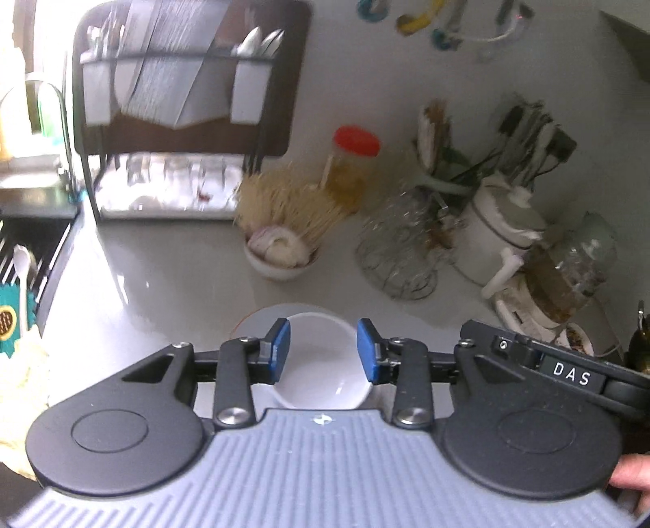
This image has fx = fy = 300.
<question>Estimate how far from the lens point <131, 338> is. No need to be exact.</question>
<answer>In camera coordinates, point <131, 338> has a depth of 328 mm.</answer>
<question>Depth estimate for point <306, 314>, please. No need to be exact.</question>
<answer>From the viewpoint of this photo, point <306, 314> is 333 mm away.</answer>
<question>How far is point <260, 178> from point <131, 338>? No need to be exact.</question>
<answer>The real-world distance between point <260, 178> and point <131, 338> is approximately 291 mm.</answer>
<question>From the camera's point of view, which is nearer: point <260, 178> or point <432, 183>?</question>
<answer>Comparing point <260, 178> and point <432, 183>, the smaller distance from the camera belongs to point <260, 178>.</answer>
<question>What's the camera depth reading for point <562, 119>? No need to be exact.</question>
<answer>Along the camera's viewing axis, point <562, 119> is 629 mm out.</answer>
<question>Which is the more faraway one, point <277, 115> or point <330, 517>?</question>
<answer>Checking point <277, 115> against point <330, 517>, the farther from the camera turns out to be point <277, 115>.</answer>
